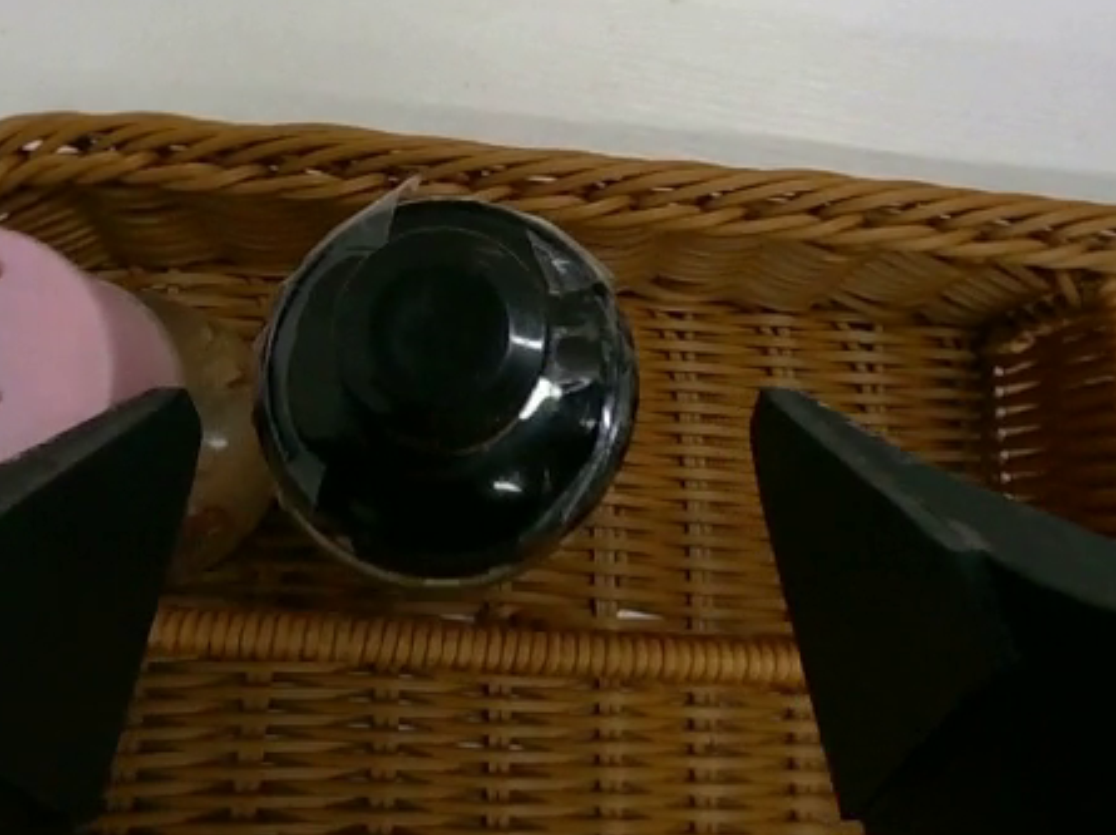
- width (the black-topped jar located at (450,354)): 5.6 cm
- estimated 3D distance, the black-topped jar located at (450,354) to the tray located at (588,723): 14.0 cm
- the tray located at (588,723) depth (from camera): 23.4 cm
